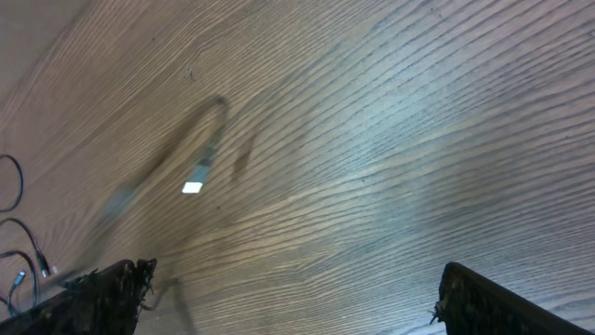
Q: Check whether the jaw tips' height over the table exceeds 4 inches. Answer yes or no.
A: Yes.
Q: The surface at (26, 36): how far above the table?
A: Its height is 1.3 inches.
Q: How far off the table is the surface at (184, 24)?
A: Its height is 0.0 inches.
